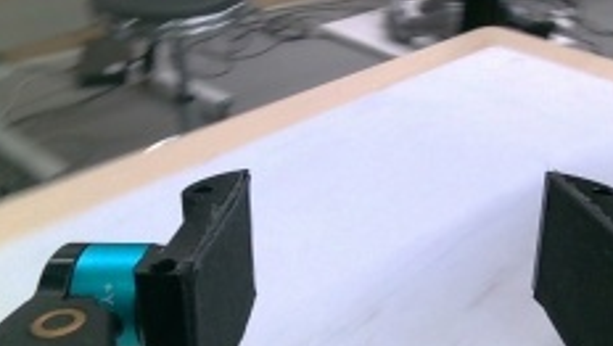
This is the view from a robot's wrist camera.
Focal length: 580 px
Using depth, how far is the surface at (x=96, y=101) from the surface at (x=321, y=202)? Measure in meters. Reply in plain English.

The segment joining the surface at (x=96, y=101) and the surface at (x=321, y=202) has a length of 1.82m.

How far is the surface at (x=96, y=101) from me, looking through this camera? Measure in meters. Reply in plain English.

From the lens, the surface at (x=96, y=101) is about 2.06m away.

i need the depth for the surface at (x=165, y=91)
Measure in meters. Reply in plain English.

The distance between the lens and the surface at (x=165, y=91) is 2.12m.

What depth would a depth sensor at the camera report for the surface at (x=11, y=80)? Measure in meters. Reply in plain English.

The distance from the camera to the surface at (x=11, y=80) is 2.24m.

